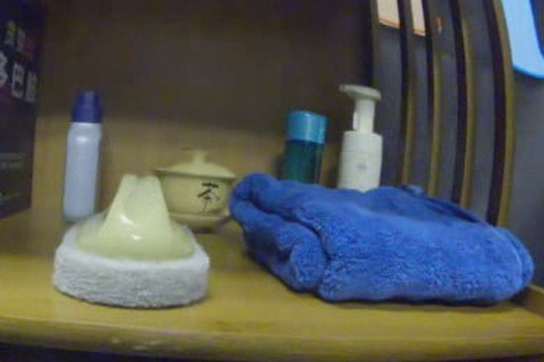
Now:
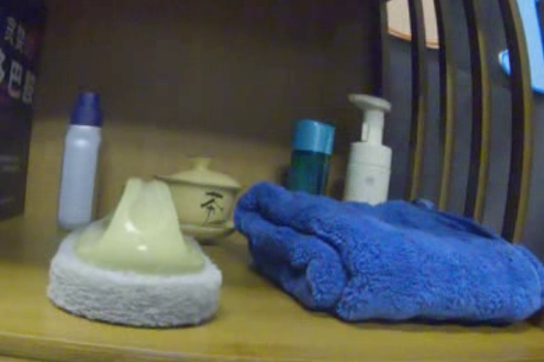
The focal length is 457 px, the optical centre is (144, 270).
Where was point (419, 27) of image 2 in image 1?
[407, 16]
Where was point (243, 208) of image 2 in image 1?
[237, 197]
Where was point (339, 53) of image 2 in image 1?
[331, 45]
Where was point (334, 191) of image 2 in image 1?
[327, 179]
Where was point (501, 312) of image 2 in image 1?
[480, 292]
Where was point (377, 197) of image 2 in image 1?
[368, 183]
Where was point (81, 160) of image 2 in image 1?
[83, 156]
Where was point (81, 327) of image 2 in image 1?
[82, 310]
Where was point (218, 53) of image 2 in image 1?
[212, 48]
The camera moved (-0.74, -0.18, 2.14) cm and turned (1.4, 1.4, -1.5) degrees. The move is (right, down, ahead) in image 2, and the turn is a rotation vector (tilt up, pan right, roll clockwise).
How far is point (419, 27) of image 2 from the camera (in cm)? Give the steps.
In image 1: (407, 16)
Lens distortion: too large to triangulate
Estimated depth ≈ 34.3 cm
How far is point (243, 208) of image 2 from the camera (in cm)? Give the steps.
In image 1: (237, 197)
Lens distortion: too large to triangulate
Estimated depth ≈ 33.1 cm
